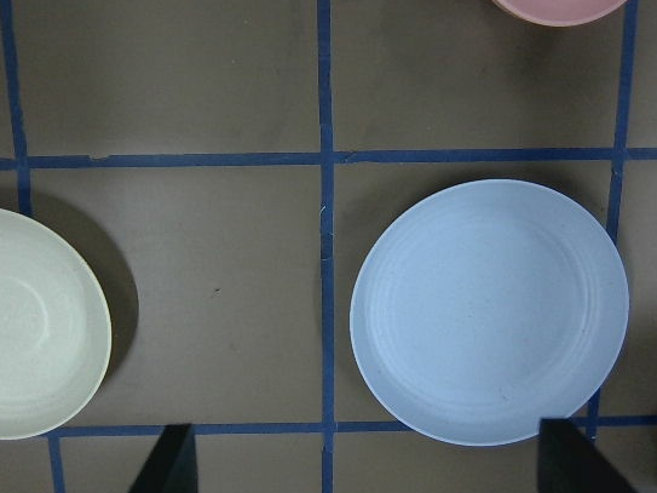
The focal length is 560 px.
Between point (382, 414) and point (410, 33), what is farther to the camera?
point (382, 414)

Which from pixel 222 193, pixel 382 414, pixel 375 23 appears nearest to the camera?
pixel 375 23

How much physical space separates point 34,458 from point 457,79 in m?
0.492

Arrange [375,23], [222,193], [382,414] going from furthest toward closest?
[382,414]
[222,193]
[375,23]

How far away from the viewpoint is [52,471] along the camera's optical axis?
51.1 cm

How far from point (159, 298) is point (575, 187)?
0.358 metres

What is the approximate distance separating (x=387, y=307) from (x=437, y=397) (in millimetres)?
95

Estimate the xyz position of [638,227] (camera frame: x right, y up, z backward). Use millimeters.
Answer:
(258, 16, -472)

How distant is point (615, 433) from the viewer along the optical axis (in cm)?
51.5

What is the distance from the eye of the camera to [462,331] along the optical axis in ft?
1.590

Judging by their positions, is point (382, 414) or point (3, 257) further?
point (382, 414)

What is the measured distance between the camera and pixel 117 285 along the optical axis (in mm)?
472

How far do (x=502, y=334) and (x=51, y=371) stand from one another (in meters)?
0.387

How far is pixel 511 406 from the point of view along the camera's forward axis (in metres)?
0.497

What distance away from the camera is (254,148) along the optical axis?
1.473ft

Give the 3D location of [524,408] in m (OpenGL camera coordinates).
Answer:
(0.171, -0.141, -0.497)

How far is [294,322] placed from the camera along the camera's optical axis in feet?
1.590

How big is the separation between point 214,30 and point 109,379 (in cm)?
30.7

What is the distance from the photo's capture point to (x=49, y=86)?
0.434 m

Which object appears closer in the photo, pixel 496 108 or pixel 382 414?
pixel 496 108

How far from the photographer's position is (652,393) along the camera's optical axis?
50.7 cm

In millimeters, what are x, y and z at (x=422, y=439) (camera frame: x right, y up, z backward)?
(85, -173, -513)

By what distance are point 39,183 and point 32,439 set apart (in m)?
0.231
